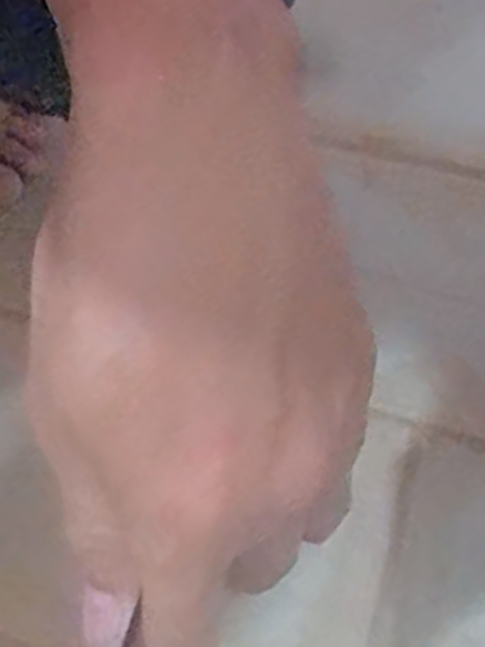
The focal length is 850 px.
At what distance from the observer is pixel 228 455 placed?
0.629ft

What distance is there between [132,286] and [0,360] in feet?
1.502

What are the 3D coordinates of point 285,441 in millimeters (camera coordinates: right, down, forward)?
(10, 27, 200)

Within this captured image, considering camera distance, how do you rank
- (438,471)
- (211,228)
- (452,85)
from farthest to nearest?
1. (452,85)
2. (438,471)
3. (211,228)

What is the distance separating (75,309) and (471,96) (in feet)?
1.884

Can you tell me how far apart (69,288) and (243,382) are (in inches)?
1.77

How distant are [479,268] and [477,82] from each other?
174mm

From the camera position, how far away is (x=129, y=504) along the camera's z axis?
0.646 ft

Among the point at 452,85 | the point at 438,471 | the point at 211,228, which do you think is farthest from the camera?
the point at 452,85

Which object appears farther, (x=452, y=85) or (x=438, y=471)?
(x=452, y=85)

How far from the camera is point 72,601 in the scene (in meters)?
0.552

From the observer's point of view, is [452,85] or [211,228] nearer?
[211,228]

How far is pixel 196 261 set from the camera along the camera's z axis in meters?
0.191

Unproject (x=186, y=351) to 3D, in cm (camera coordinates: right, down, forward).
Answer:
(-1.2, 0.6, 19.1)

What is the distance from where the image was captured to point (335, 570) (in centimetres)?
55.5

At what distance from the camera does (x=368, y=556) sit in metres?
0.558

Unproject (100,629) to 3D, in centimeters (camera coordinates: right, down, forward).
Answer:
(-3.6, 7.7, 22.4)

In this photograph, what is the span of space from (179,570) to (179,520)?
1.4cm

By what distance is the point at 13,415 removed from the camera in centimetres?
59.9

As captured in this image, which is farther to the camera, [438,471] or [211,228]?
[438,471]

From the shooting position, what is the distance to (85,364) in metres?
0.193

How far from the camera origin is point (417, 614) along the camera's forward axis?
0.546 m

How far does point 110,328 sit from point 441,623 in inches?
16.68
